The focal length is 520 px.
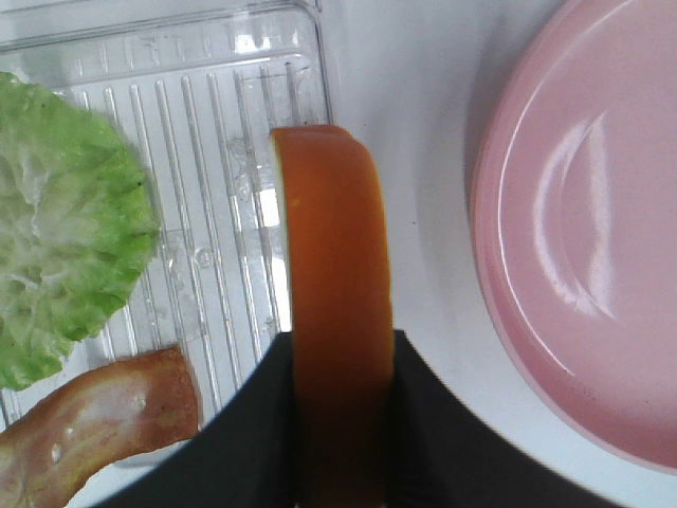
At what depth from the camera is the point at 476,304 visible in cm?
23.1

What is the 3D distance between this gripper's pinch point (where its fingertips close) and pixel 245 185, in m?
0.124

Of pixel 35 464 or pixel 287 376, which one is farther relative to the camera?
pixel 35 464

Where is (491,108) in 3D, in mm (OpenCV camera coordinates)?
(65, -51, 221)

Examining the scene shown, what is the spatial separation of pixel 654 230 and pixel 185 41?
8.30 inches

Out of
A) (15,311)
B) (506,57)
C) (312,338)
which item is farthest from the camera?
(506,57)

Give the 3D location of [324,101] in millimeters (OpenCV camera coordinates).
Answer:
(-5, -55, 221)

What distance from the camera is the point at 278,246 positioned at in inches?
9.02

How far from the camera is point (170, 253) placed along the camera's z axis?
231mm

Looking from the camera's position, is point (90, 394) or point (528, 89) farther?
point (90, 394)

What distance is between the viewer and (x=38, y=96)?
0.680 feet

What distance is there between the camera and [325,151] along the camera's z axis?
0.100 meters

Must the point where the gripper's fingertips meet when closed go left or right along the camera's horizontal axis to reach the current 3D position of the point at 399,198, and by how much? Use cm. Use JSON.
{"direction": "right", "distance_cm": 2.7}

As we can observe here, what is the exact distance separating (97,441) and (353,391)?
184 millimetres

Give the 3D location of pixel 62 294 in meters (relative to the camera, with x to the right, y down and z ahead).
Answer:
(-0.112, 0.026, 0.216)

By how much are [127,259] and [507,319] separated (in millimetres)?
162

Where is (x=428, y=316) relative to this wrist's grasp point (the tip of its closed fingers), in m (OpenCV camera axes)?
(0.041, 0.007, 0.112)

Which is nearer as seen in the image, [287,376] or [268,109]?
[287,376]

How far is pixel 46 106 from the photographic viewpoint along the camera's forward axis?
0.210 m

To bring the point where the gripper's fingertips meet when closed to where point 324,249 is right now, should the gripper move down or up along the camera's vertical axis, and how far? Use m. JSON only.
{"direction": "up", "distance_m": 0.029}

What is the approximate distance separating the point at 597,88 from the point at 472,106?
0.159 ft

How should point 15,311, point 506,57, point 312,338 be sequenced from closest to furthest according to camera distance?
1. point 312,338
2. point 15,311
3. point 506,57

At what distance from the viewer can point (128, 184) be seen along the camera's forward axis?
0.224 metres

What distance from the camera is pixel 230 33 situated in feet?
0.717

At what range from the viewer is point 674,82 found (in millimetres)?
211

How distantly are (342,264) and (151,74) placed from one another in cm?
16.7

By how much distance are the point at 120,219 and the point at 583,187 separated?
7.69 inches
